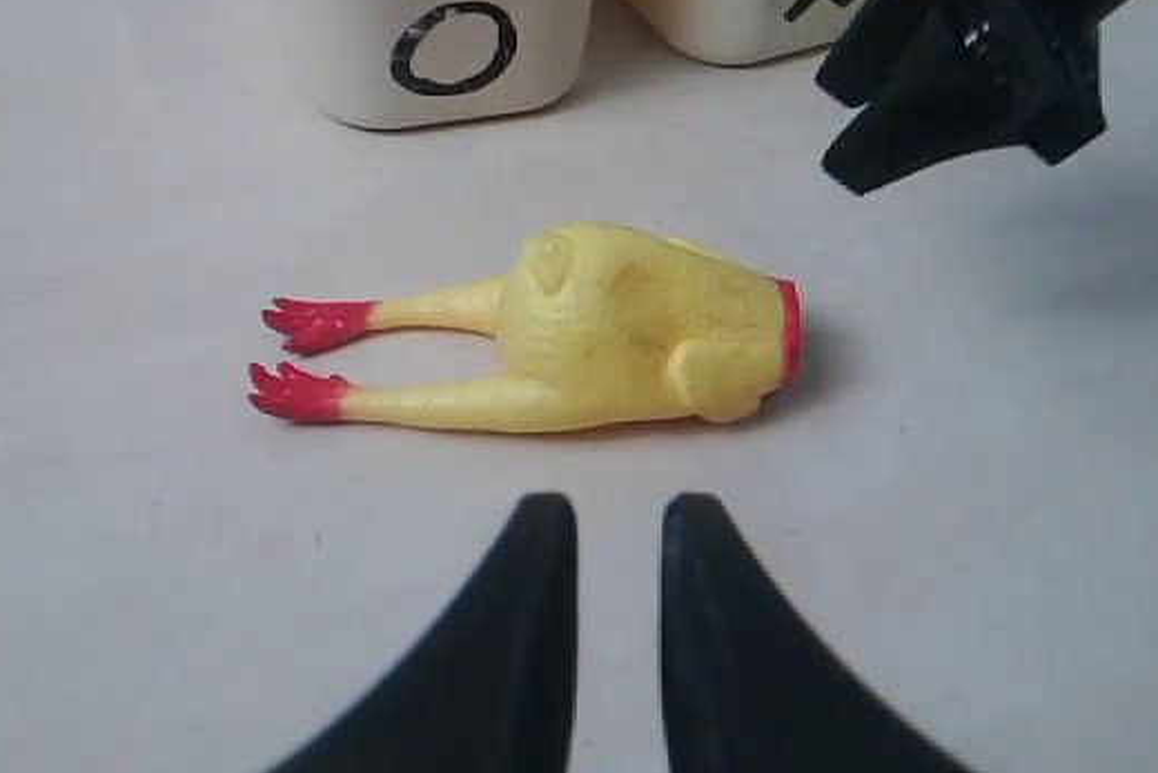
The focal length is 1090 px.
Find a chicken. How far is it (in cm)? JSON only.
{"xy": [622, 326], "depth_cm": 43.4}
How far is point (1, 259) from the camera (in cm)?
49.9
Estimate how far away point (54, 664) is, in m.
0.374
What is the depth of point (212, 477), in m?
0.431
